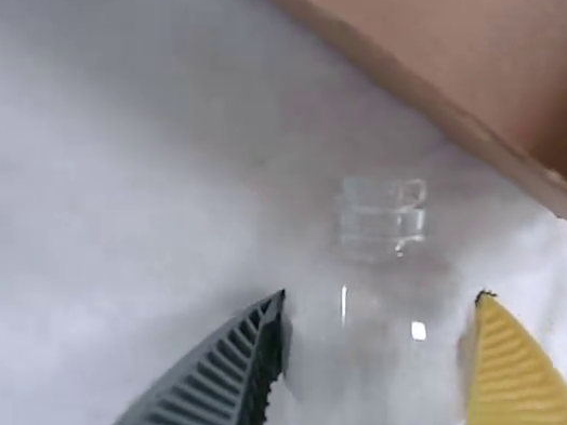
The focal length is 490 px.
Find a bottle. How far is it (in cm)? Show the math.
Location: (372, 353)
Edges: (293, 333), (445, 333)
Span in pixels = 445 − 293 = 152 px
Actual span ≈ 3.4 cm
Distance = focal length × actual span / span in pixels = 490 × 3.4 / 152 = 11.0 cm
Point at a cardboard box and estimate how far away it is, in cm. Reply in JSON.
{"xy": [540, 69], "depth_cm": 11.7}
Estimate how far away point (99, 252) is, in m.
0.122
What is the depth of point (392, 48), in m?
0.114
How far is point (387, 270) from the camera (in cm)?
11.5
